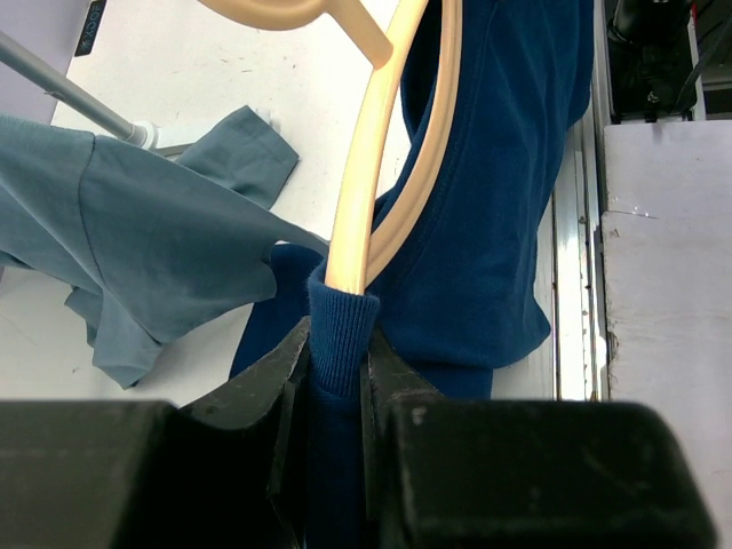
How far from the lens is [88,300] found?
48.5 cm

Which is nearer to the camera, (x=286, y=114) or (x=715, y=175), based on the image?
(x=715, y=175)

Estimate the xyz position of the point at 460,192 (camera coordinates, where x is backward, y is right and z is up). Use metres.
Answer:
(-0.190, 0.044, 0.036)

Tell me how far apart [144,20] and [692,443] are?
85.2cm

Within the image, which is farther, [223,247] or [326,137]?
[326,137]

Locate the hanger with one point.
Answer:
(360,195)

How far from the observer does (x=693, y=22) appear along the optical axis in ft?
1.422

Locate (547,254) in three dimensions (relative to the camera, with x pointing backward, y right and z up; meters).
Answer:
(-0.417, 0.177, 0.023)

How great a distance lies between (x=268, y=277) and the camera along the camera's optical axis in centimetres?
46.0

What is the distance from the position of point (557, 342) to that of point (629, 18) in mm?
310

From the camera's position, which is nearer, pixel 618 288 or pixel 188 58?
pixel 618 288

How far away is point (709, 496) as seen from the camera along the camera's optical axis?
1.095 feet

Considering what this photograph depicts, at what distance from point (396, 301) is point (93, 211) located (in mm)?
206

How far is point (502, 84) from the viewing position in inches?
8.03

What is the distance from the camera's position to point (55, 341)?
55.3 cm

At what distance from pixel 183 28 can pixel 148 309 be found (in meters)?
0.491

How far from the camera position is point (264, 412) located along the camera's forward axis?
0.072 m

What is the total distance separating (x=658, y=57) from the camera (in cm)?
42.8
